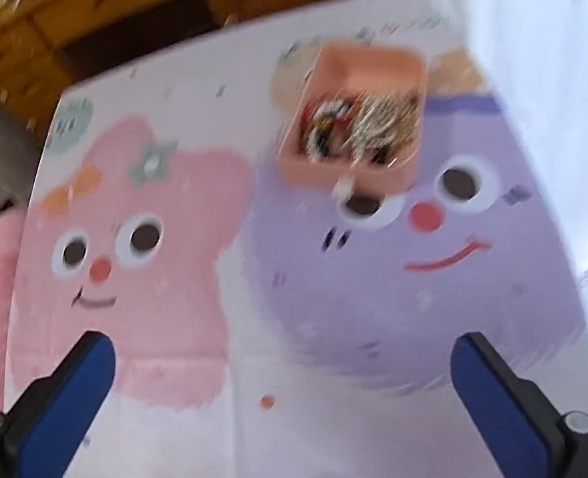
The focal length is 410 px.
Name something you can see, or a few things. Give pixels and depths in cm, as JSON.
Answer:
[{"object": "cartoon-printed table", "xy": [329, 452], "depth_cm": 31.6}, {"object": "small orange tray", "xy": [369, 61], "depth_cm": 45.6}]

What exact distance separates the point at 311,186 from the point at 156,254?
0.19 metres

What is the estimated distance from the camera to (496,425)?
86 mm

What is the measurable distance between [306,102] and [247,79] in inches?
5.64

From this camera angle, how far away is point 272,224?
0.42 m

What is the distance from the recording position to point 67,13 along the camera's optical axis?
0.87m

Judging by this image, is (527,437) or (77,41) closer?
(527,437)

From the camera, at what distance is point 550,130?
30.8 cm

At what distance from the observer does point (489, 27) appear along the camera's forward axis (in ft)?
1.35

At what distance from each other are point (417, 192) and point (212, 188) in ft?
0.74

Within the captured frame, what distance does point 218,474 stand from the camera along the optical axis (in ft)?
1.07

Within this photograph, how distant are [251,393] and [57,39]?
1.13 meters

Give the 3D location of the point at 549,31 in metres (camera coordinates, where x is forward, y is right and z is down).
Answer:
(0.242, 0.201, -0.158)

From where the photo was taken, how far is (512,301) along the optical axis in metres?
0.33

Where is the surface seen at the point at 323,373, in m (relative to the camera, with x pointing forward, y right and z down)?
(0.346, 0.026, 0.118)

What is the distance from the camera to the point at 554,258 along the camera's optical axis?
0.33m

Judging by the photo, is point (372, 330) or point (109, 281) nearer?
point (372, 330)

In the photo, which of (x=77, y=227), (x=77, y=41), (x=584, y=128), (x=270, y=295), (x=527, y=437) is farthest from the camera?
(x=77, y=41)
